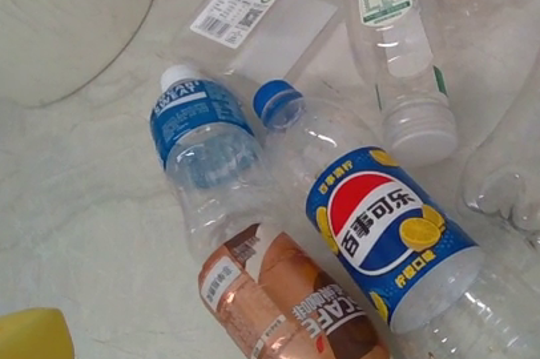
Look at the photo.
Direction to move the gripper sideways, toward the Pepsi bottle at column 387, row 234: right.
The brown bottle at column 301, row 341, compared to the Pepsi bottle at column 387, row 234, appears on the left side in the image.
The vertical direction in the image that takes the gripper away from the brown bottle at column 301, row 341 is up.
